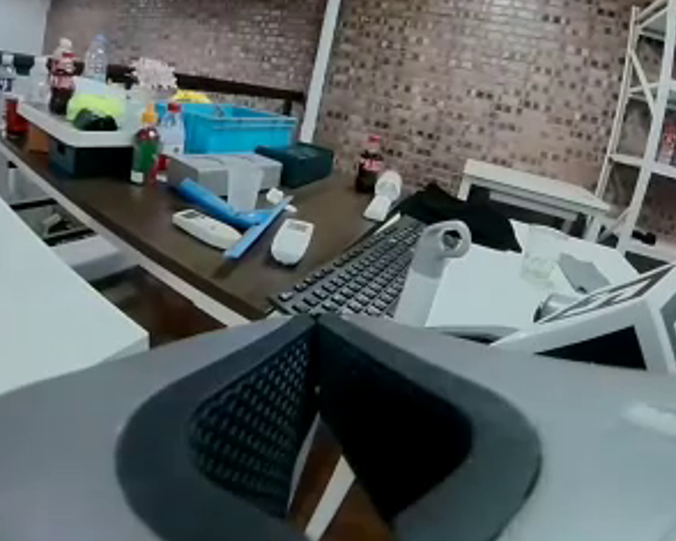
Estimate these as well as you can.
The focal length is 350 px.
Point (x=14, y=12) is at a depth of 261.0cm.
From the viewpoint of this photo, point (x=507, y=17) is 180.7cm away.
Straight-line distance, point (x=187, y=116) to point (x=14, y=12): 521.6cm.
